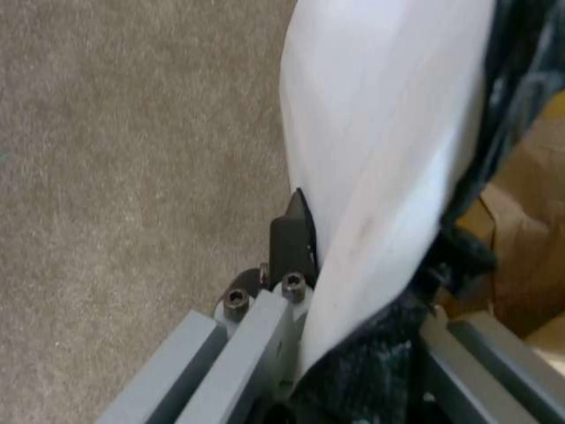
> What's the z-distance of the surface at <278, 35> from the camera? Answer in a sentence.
The surface at <278, 35> sits about 39.0cm away.
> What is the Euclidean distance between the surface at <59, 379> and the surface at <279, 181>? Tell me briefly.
Estimated: 29.2cm.
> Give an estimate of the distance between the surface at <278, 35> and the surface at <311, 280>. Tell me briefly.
approx 34.1cm
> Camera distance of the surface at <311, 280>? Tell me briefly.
About 11.3cm from the camera.
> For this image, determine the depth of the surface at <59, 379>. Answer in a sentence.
The depth is 28.8cm.
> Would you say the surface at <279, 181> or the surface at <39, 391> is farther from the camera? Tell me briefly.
Looks like the surface at <279, 181>.
